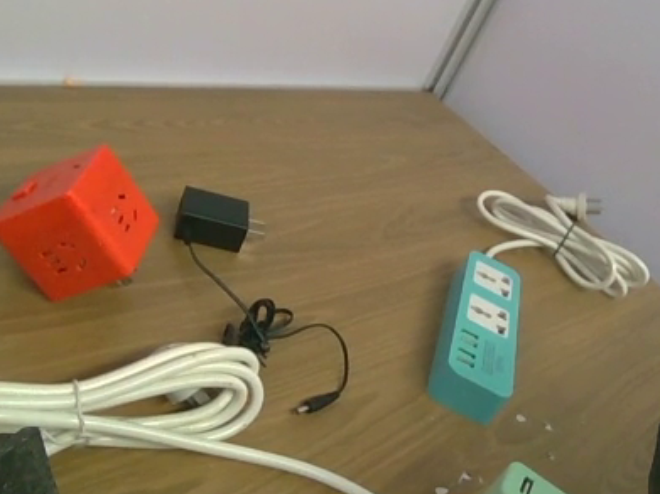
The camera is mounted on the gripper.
Would cropping away the left half of the photo leave the plug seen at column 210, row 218 in it?
No

To set a sponge in the opposite half of the image from the cube seen at column 80, row 221, should the robot put it in the right or left half?
Right

Is the right half of the image free of the plug?
Yes

Which sideways nudge to the teal power strip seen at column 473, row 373 is the risky one with the cube seen at column 80, row 221 nearby, right or left from the camera's view?
Left

If the teal power strip were moved farther out on its current side of the gripper, which way would it go in the image, left or right?
Right

